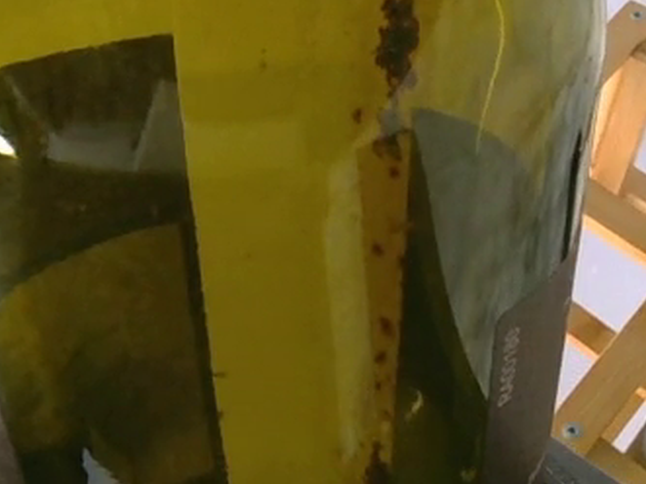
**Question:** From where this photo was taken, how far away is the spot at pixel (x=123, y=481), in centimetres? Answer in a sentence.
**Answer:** The range from the camera to the spot at pixel (x=123, y=481) is 6.7 cm.

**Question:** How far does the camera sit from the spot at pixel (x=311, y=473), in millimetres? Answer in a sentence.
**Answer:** The spot at pixel (x=311, y=473) is at a depth of 68 mm.

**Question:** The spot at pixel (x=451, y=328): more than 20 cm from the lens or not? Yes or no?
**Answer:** no

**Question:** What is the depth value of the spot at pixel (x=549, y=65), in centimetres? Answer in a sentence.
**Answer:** From the lens, the spot at pixel (x=549, y=65) is about 6.4 cm away.

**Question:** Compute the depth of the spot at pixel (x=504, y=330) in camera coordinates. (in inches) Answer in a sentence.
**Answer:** The range from the camera to the spot at pixel (x=504, y=330) is 2.8 in.

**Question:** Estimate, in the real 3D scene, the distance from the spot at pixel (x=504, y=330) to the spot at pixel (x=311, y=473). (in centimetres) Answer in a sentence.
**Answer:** The direct distance between the spot at pixel (x=504, y=330) and the spot at pixel (x=311, y=473) works out to 2.0 cm.

